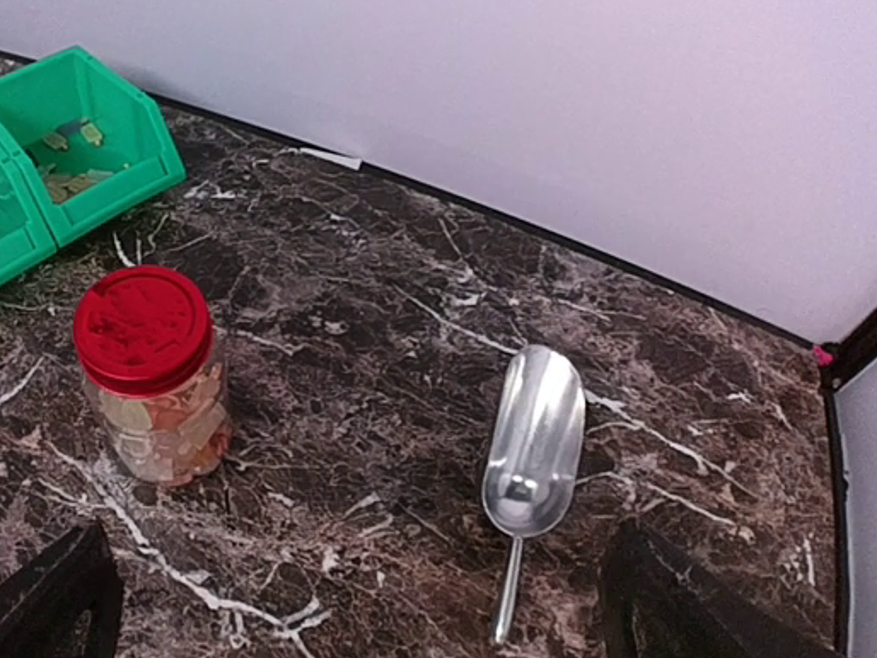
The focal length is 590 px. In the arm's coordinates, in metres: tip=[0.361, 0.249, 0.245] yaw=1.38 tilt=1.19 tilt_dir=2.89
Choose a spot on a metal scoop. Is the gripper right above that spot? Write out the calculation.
Metal scoop: pixel (533, 444)
Going straight down, the gripper lands at: (296, 656)
Error right in the image ≈ 0.125 m
Error up in the image ≈ 0.112 m
Image right, in the arm's axes = (cos(yaw), sin(yaw)) = (cos(1.38), sin(1.38)) = (0.190, 0.982)
Image up, in the arm's axes = (-sin(yaw), cos(yaw)) = (-0.982, 0.190)
Move = error right × image right + error up × image up = 0.125 × (0.190, 0.982) + 0.112 × (-0.982, 0.190) = (-0.086, 0.144) m
Target = tip + move = (0.361, 0.249) + (-0.086, 0.144) = (0.275, 0.393) m
Length of the move = √((-0.086)² + 0.144²) = 0.168 m
Lined up (within 0.02 m)? 0.168 ≥ 0.02, so no
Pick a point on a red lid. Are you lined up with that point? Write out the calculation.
Red lid: pixel (142, 329)
Going straight down, the gripper lands at: (296, 656)
Error right in the image ≈ -0.080 m
Error up in the image ≈ 0.117 m
Image right, in the arm's axes = (cos(yaw), sin(yaw)) = (cos(1.38), sin(1.38)) = (0.190, 0.982)
Image up, in the arm's axes = (-sin(yaw), cos(yaw)) = (-0.982, 0.190)
Move = error right × image right + error up × image up = -0.080 × (0.190, 0.982) + 0.117 × (-0.982, 0.190) = (-0.130, -0.056) m
Target = tip + move = (0.361, 0.249) + (-0.130, -0.056) = (0.231, 0.193) m
Length of the move = √((-0.130)² + (-0.056)²) = 0.142 m
Lined up (within 0.02 m)? 0.142 ≥ 0.02, so no
